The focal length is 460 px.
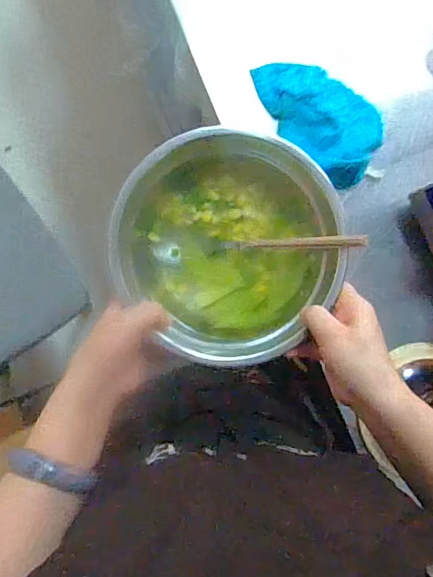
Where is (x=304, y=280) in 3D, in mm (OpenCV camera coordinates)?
(86, -8, 450)

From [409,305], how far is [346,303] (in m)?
0.215

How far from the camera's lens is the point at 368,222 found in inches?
22.91

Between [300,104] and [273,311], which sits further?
[300,104]

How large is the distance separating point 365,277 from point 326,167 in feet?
0.525

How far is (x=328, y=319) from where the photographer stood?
1.287 feet

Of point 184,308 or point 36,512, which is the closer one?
point 36,512

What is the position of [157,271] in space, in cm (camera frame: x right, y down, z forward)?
(-5.9, -1.7, 46.0)

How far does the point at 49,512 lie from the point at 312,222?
1.097 feet

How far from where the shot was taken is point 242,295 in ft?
1.528

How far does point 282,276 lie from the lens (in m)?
0.457

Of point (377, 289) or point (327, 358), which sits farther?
point (377, 289)

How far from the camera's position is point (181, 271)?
464mm

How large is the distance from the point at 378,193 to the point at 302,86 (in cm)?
15.7

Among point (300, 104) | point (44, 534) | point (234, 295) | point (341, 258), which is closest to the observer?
point (44, 534)

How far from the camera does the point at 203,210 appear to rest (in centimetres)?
46.0

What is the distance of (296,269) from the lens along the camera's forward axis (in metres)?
0.452

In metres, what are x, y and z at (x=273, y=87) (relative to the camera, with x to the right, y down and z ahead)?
(0.067, -0.236, 0.542)

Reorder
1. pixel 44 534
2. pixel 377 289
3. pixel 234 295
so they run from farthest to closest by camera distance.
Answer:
1. pixel 377 289
2. pixel 234 295
3. pixel 44 534

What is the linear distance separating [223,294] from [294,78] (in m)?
0.276

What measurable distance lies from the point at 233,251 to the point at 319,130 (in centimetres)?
19.1

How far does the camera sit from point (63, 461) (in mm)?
368

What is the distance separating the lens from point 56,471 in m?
0.363
